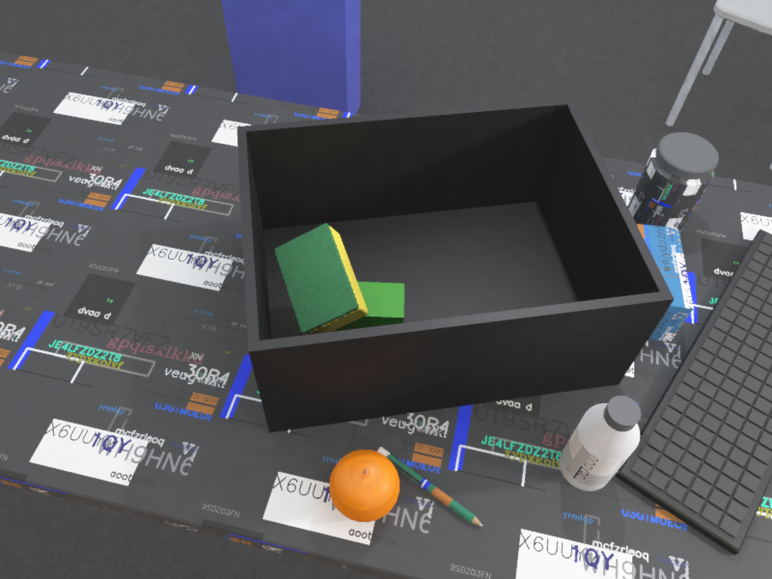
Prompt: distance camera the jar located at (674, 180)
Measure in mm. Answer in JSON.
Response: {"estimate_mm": 809}

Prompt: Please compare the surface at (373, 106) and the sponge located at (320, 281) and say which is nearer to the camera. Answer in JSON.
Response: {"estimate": "sponge located at (320, 281)"}

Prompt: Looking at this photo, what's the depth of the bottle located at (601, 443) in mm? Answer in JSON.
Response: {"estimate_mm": 626}

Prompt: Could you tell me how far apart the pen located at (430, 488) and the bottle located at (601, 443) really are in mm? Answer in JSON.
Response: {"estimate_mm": 177}

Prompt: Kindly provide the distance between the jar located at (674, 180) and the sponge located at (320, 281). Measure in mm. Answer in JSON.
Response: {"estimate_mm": 443}

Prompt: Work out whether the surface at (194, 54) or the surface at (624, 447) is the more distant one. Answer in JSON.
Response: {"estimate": "surface at (194, 54)"}

